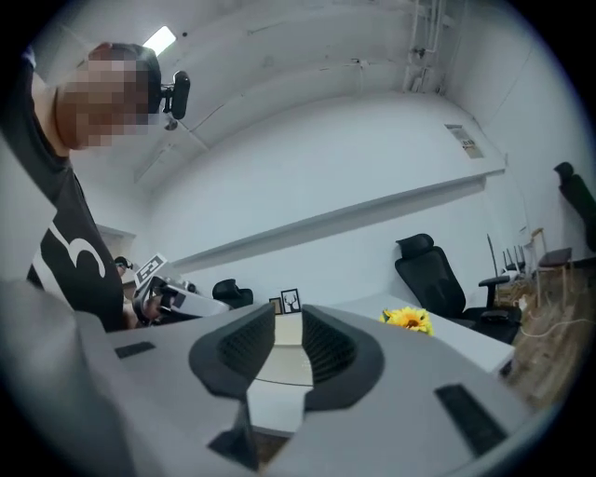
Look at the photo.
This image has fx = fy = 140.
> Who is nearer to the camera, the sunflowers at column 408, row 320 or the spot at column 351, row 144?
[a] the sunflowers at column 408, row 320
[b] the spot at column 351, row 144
[a] the sunflowers at column 408, row 320
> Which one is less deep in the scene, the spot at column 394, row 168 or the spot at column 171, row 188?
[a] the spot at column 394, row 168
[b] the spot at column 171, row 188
[a] the spot at column 394, row 168
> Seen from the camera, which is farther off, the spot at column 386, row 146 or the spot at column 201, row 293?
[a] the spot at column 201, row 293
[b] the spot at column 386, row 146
[a] the spot at column 201, row 293
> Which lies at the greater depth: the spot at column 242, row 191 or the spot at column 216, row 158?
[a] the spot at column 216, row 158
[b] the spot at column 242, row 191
[a] the spot at column 216, row 158
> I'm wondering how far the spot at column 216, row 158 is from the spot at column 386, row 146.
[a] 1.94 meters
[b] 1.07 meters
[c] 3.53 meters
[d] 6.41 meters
[a] 1.94 meters
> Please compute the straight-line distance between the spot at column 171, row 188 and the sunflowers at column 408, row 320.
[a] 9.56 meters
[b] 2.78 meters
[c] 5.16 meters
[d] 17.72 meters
[b] 2.78 meters
